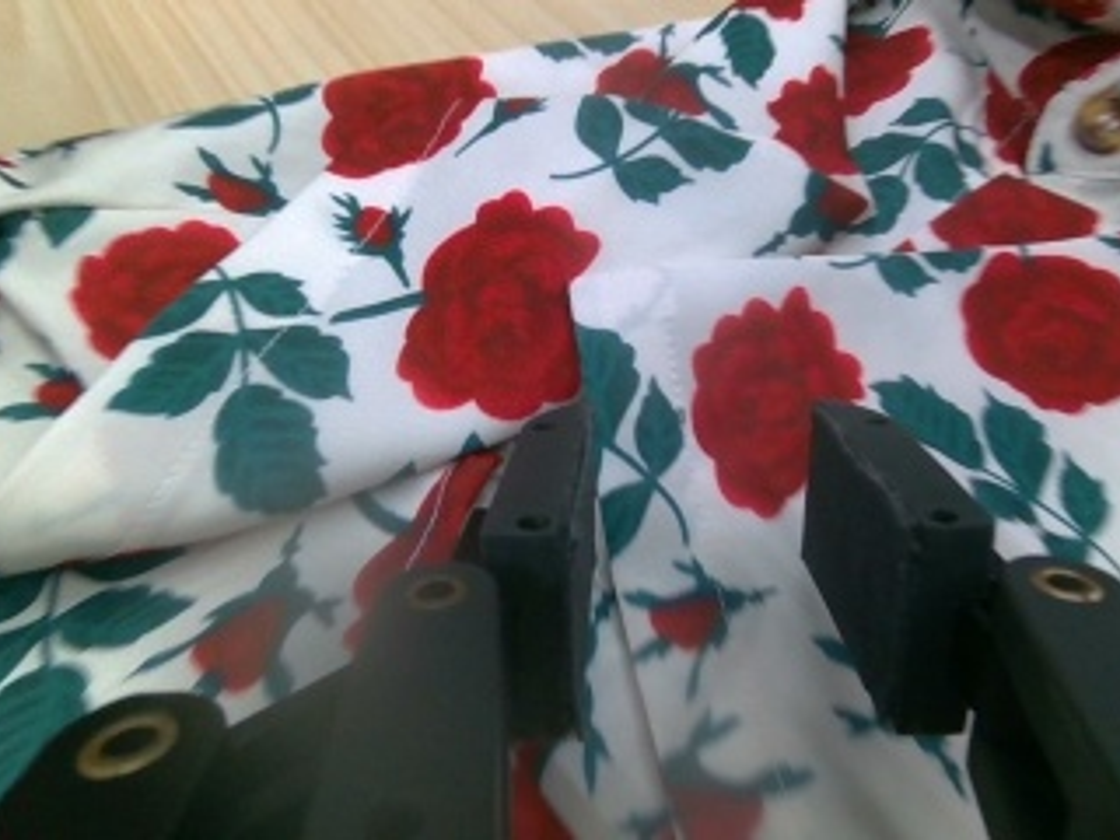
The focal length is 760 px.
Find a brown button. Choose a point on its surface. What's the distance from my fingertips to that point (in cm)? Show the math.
Where the fingertips would meet: pixel (696, 463), depth ≈ 11.2 cm
Brown button: pixel (1104, 117), depth ≈ 15.3 cm
Ahead = object depth − fingertip depth = 15.3 − 11.2 = 4.1 cm
Right of the fingertips ≈ 8.6 cm
Down from the fingertips ≈ -6.8 cm
Straight-line distance = √(ahead² + right² + down²) = √(4.1² + 8.6² + (-6.8)²) = 11.7 cm
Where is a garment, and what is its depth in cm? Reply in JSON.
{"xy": [666, 351], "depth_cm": 12.3}
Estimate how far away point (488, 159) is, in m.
0.14
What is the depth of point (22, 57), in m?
0.18
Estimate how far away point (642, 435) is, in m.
0.12
